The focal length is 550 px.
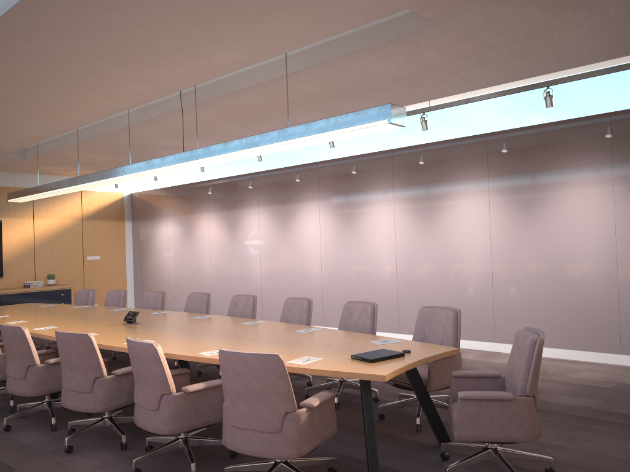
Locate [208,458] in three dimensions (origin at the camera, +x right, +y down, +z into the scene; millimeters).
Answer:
(-794, 1668, 4081)

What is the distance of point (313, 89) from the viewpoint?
5345 mm

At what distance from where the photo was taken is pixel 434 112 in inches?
334

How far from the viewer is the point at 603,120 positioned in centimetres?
662

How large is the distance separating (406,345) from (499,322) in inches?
144

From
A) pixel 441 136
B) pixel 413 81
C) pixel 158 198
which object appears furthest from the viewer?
pixel 158 198

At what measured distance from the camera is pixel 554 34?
411 centimetres

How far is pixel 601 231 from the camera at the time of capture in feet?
21.8

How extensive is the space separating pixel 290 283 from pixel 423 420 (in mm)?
5572

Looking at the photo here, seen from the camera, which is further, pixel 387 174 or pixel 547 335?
pixel 387 174

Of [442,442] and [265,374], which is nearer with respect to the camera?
[265,374]

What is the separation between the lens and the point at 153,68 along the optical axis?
4559mm

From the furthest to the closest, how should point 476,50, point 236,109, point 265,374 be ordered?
point 236,109, point 476,50, point 265,374

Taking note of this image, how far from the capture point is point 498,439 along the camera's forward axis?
3.33 metres

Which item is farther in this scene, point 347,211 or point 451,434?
point 347,211

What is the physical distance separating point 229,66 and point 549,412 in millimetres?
4126

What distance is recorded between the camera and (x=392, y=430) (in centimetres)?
455

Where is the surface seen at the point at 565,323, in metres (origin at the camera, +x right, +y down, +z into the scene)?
(3.19, 1.11, 6.93)

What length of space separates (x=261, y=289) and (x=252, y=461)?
6.68 m

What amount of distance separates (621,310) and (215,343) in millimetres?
4867

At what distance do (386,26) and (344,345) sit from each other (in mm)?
2516

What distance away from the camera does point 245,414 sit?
3287mm

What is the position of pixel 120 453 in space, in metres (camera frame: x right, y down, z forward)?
(-1.51, 1.70, 4.24)
